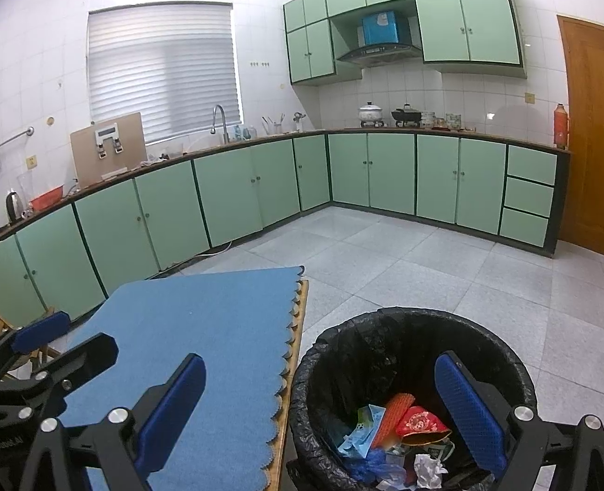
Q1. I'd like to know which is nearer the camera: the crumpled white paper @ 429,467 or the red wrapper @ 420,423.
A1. The crumpled white paper.

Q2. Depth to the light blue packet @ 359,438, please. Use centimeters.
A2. 39.9 cm.

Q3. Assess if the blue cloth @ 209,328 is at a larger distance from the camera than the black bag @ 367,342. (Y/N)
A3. Y.

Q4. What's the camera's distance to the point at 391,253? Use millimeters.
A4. 1803 mm.

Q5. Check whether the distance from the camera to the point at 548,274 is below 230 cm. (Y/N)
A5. Y.

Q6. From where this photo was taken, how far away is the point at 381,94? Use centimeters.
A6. 257.1 cm.

